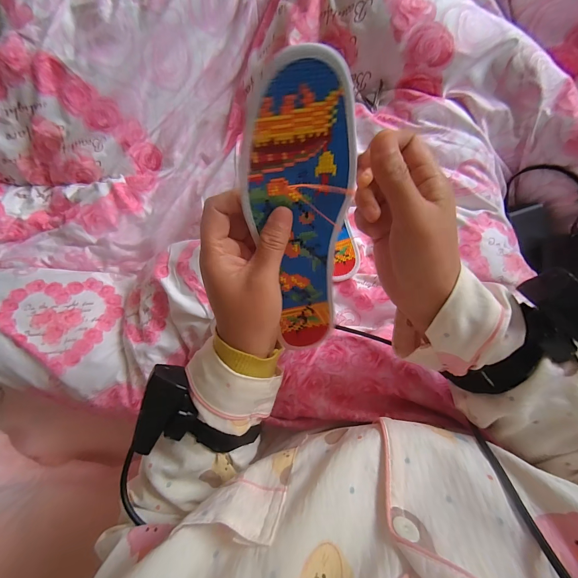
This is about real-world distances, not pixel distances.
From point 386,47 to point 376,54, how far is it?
0.016 m

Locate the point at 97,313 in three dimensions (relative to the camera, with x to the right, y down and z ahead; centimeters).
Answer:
(-33.0, 4.3, 51.1)

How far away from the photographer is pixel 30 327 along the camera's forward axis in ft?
1.575

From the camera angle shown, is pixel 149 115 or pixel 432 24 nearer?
pixel 432 24

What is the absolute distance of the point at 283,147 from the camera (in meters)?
0.190

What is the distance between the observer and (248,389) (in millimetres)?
237

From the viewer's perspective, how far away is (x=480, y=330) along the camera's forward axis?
8.12 inches

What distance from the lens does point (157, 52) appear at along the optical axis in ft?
1.691

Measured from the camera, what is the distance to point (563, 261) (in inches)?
16.05

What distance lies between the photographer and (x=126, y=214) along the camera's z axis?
1.898 ft

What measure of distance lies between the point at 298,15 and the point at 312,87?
0.421 metres

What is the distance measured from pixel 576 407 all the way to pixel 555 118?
404 mm

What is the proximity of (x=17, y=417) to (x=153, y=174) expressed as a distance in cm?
59.0

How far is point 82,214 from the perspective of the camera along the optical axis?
56.7cm

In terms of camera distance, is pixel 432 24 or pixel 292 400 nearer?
pixel 292 400

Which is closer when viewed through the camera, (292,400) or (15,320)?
(292,400)

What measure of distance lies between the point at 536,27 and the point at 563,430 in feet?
1.974

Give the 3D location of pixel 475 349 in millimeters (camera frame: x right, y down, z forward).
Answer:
(133, 43, 212)

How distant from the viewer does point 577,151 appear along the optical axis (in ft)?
1.346

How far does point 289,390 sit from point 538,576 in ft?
0.701

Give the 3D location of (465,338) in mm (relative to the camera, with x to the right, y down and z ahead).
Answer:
(125, 35, 210)

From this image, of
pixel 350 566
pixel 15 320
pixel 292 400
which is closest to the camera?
pixel 350 566

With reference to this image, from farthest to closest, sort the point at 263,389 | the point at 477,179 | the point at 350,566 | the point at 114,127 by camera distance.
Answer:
the point at 114,127 → the point at 477,179 → the point at 263,389 → the point at 350,566
